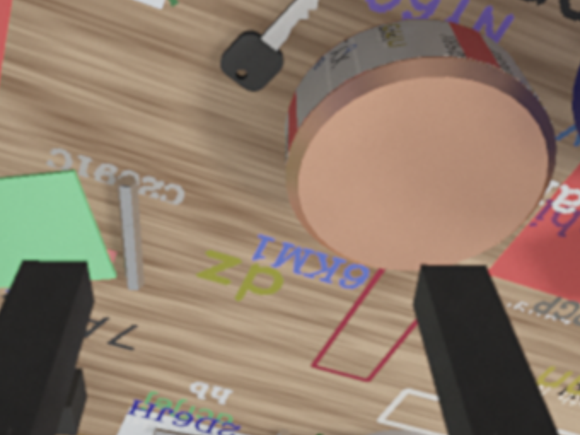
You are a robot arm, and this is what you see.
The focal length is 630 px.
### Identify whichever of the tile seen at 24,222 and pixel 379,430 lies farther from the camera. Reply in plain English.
Pixel 379,430 lies farther out.

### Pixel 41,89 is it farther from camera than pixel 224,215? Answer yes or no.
No

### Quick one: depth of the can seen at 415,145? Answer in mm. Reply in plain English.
I'd estimate 193 millimeters.

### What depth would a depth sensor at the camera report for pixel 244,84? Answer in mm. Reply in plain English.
Roughly 213 millimeters from the viewpoint.

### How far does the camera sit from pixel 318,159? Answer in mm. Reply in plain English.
About 196 millimeters.

